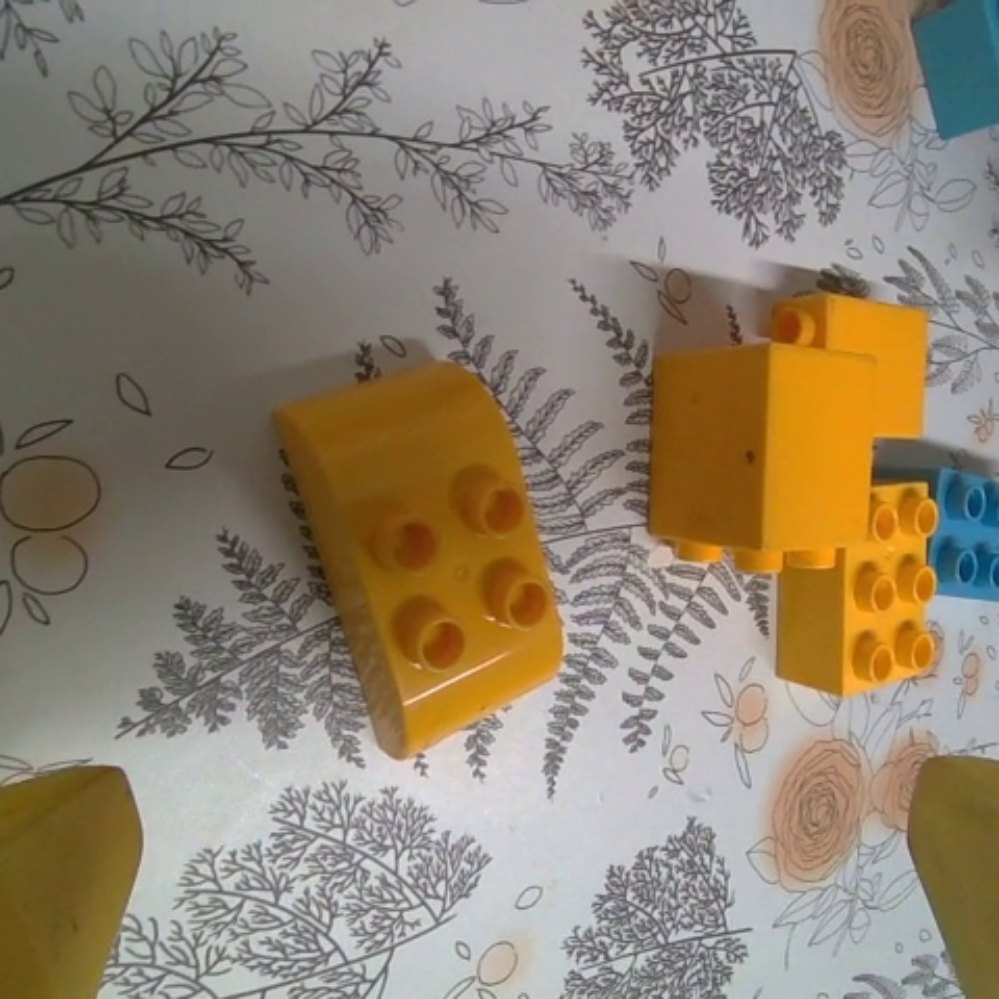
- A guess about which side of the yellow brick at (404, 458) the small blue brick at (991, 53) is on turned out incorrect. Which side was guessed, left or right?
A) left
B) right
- A)
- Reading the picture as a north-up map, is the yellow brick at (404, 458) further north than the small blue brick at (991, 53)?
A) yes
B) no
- B)
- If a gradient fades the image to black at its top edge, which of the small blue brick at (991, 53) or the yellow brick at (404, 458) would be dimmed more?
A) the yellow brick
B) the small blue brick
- B)
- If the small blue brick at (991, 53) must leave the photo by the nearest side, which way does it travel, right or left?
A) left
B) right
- B)
